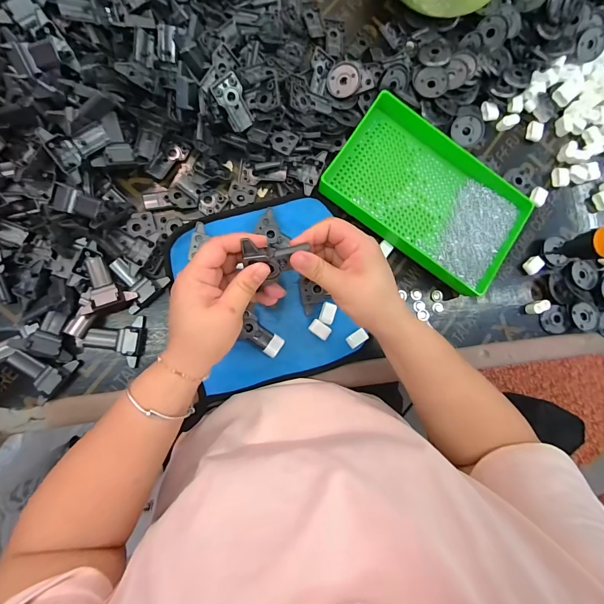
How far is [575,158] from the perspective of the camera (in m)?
0.48

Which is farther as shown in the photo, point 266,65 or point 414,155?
point 414,155

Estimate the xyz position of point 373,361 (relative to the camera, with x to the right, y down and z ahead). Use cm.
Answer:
(9.0, 7.5, 43.0)

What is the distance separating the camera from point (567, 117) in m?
0.49

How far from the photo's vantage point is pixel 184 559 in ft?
0.71

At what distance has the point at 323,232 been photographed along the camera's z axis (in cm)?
30.3

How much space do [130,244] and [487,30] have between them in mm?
548

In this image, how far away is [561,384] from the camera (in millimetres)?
762

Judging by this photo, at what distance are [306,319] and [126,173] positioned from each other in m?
0.28

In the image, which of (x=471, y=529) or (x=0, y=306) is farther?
(x=0, y=306)

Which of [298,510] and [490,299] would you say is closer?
[298,510]

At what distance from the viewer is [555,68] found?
488 mm

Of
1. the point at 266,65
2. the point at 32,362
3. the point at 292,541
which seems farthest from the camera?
the point at 266,65

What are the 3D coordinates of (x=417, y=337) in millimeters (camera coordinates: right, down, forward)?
(104, 32, 308)

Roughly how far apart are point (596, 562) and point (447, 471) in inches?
3.68

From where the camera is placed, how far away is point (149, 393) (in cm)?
27.5

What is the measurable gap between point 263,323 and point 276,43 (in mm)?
358

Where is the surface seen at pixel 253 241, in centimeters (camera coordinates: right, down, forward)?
(-4.0, -5.0, 28.4)

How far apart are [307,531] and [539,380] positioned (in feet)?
2.45

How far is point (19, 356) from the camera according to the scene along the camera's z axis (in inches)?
14.52

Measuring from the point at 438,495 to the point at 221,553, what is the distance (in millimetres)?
154

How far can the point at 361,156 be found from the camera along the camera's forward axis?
0.44 meters

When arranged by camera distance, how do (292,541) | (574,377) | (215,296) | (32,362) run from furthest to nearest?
(574,377) → (32,362) → (215,296) → (292,541)
